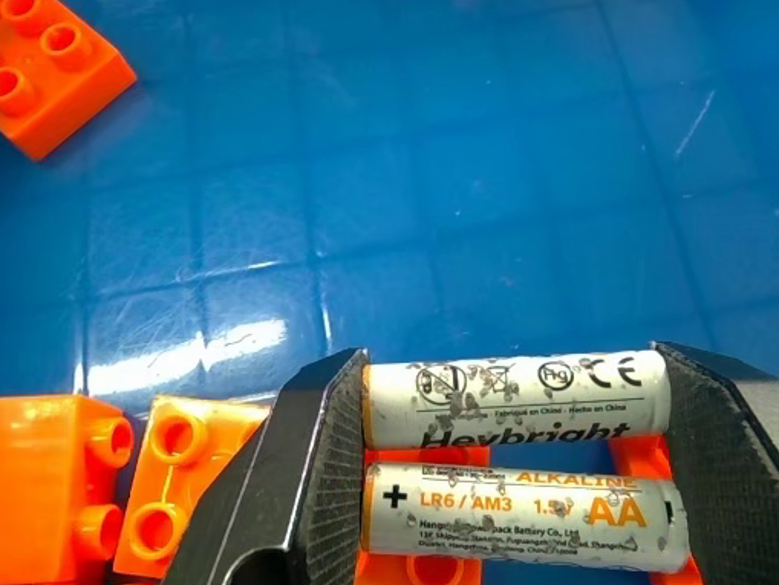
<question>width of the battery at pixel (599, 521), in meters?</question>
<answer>0.014 meters</answer>
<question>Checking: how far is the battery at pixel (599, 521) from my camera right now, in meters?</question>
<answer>0.092 meters</answer>
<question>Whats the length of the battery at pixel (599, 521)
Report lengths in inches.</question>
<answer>2.0 inches</answer>
